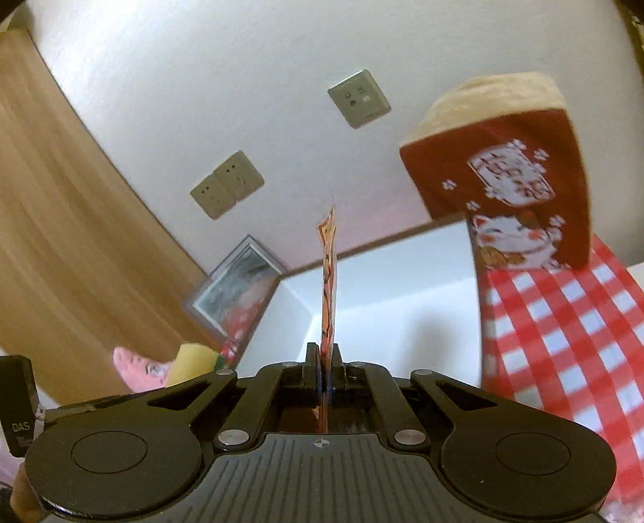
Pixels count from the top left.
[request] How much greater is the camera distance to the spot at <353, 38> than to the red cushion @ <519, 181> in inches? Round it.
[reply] 5 inches
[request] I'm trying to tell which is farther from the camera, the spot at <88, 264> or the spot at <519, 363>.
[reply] the spot at <88, 264>
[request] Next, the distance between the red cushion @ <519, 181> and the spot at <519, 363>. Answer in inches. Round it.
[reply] 8 inches
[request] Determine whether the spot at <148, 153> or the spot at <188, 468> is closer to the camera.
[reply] the spot at <188, 468>
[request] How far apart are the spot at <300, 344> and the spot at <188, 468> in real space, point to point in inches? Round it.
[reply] 20 inches
